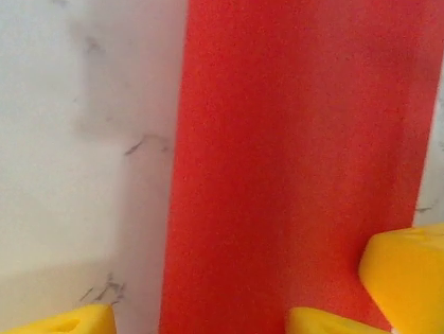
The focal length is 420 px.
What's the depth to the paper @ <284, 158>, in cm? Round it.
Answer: Approximately 11 cm
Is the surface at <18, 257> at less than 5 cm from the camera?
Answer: No
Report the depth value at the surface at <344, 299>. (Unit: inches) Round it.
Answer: Approximately 5 in
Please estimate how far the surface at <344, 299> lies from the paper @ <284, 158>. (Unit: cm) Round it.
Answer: Approximately 5 cm
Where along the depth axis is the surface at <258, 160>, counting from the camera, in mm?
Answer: Approximately 104 mm
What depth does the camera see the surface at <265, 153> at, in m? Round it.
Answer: Approximately 0.10 m
